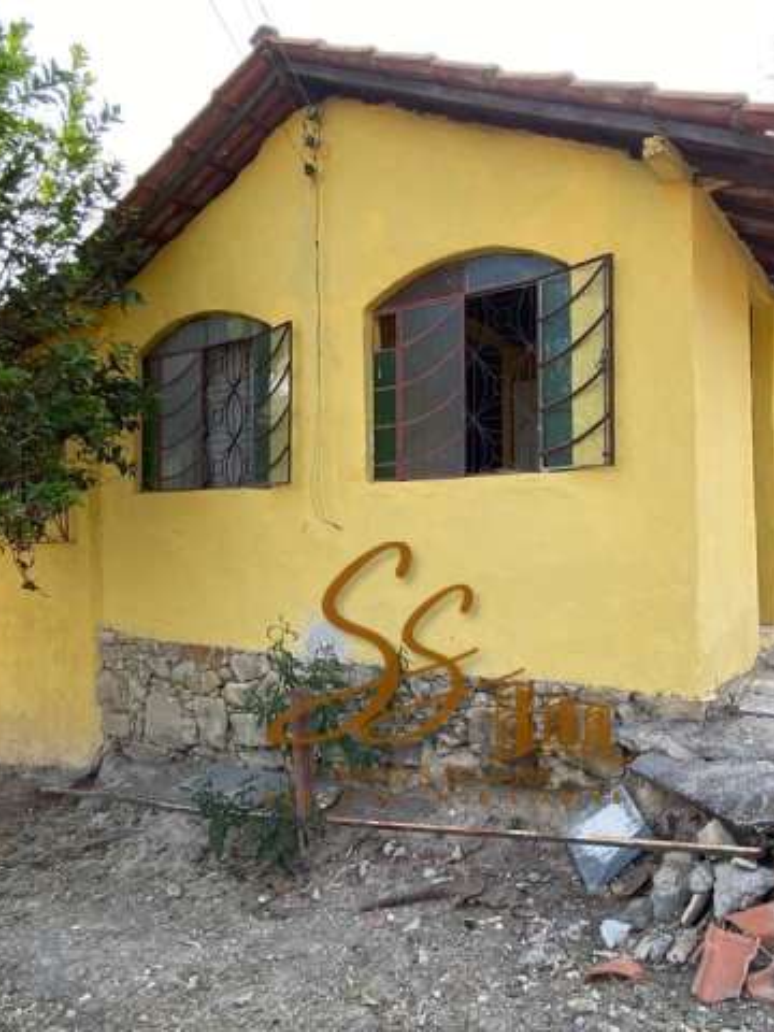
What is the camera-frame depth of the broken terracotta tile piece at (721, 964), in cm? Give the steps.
Edge pixels: (734, 930), (709, 1004)
Real size across the line of sight: about 28.9 cm
Apparent size = sqrt((734 - 709)^2 + (1004 - 930)^2) = 78 px
Focal length: about 800 px
Distance = focal length * real size / apparent size = 800 * 28.9 / 78 = 296.4 cm
